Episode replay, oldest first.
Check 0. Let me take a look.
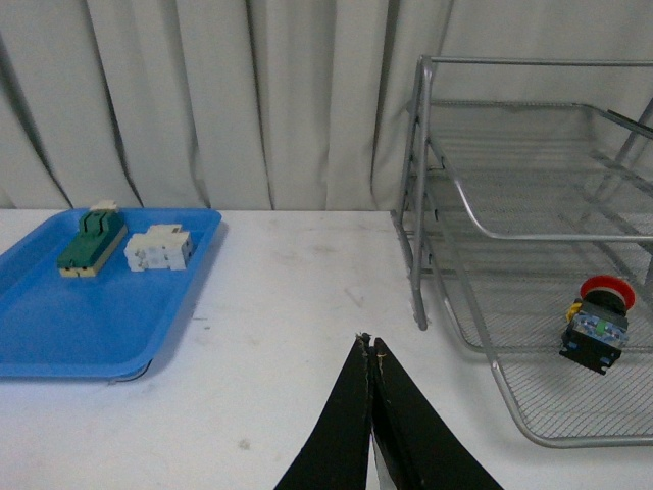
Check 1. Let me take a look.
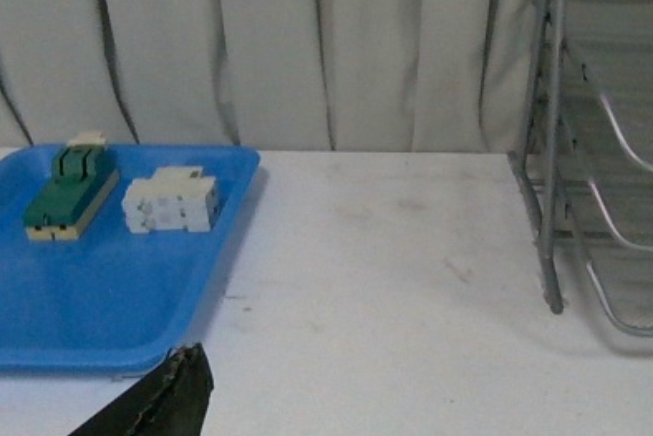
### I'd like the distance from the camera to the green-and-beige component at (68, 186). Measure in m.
In this image, the depth of the green-and-beige component at (68, 186) is roughly 0.642 m.

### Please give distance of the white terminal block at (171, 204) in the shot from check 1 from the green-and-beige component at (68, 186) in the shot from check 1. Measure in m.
The green-and-beige component at (68, 186) in the shot from check 1 lies at a distance from the white terminal block at (171, 204) in the shot from check 1 of about 0.118 m.

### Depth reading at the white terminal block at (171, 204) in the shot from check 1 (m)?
Along the camera's viewing axis, the white terminal block at (171, 204) in the shot from check 1 is 0.611 m out.

